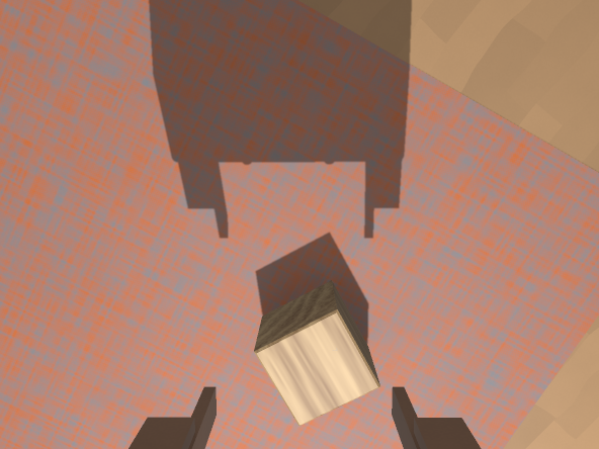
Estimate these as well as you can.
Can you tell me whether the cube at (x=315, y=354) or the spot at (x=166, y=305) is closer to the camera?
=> Looks like the cube at (x=315, y=354).
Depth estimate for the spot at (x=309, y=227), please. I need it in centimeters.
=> The depth is 22.7 cm.
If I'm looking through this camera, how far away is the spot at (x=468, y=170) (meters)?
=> 0.220 m or so.
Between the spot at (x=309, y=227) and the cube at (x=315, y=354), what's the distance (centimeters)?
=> Approximately 6.4 cm.
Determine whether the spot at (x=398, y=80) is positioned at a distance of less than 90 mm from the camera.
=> no
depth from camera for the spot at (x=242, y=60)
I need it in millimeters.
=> It's about 211 mm away.
